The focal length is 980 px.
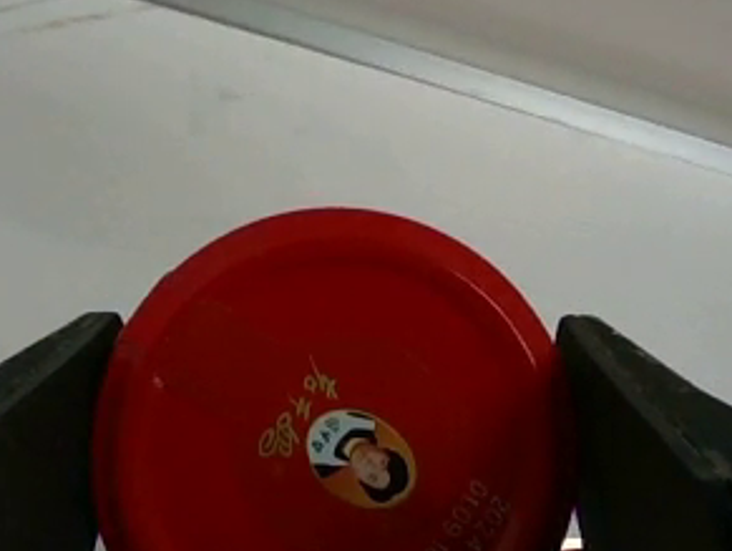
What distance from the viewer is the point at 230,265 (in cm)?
12.7

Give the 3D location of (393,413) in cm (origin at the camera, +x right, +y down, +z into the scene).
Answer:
(0.4, 1.8, 12.6)

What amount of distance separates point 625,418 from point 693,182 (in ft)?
1.691

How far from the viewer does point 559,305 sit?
544 mm

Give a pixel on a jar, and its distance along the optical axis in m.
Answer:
(328, 456), 0.125 m

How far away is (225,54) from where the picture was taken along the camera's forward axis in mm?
554

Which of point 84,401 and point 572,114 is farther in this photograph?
point 572,114

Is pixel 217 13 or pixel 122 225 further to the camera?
pixel 217 13

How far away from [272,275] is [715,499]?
62mm

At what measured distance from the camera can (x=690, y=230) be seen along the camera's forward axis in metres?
0.582

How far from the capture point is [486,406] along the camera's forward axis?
0.415 feet

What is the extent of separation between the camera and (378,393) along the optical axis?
12.6cm

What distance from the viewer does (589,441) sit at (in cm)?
13.1

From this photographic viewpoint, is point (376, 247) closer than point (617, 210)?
Yes

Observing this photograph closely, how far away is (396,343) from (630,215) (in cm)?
47.6

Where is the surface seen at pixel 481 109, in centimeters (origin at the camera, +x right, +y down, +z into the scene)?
(6.9, -9.9, 57.9)

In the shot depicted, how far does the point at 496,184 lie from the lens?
563mm
